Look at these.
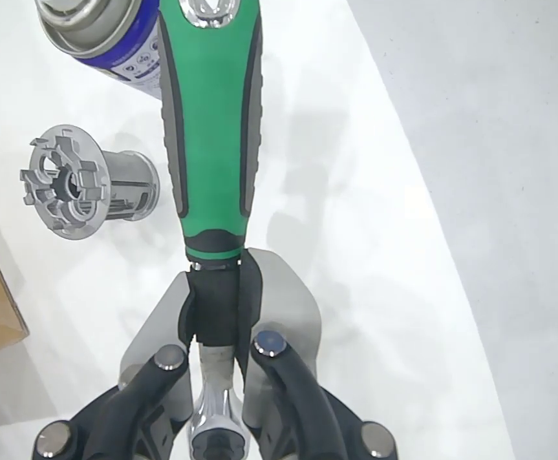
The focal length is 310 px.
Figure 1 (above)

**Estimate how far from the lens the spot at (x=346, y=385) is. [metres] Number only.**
0.186

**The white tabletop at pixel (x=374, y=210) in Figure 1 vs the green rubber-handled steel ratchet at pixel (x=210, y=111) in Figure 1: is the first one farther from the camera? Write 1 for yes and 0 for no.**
1

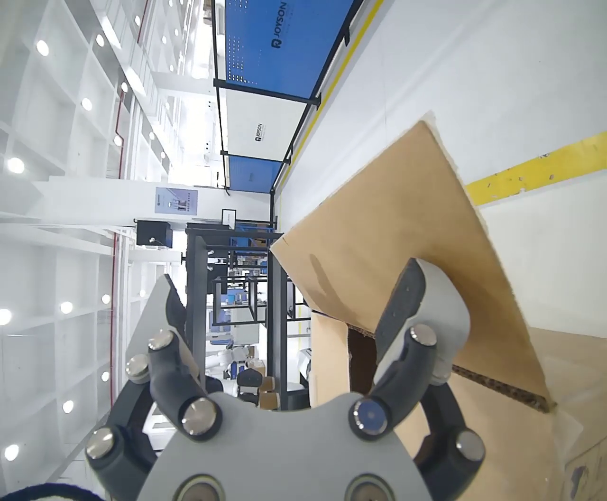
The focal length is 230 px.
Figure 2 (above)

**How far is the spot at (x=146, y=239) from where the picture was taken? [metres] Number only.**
3.410

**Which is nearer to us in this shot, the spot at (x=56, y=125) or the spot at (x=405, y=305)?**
spot at (x=405, y=305)

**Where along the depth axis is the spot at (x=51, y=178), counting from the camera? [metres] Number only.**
2.844

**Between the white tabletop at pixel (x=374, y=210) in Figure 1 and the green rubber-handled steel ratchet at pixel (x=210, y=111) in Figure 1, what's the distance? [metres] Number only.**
0.113

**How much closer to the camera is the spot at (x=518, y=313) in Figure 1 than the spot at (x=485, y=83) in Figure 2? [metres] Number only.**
0.133

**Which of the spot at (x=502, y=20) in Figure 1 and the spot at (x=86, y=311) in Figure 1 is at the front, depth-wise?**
spot at (x=86, y=311) in Figure 1

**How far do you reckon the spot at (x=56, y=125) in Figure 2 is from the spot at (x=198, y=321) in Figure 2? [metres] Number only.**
4.139

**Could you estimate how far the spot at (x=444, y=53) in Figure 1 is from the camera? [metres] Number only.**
0.681

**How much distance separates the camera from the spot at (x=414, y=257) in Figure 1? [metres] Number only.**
0.171

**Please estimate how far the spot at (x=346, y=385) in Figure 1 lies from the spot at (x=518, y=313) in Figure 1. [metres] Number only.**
0.680

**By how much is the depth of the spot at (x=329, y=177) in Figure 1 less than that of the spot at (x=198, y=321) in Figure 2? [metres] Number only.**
0.662

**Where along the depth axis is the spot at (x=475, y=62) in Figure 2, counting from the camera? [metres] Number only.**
0.855

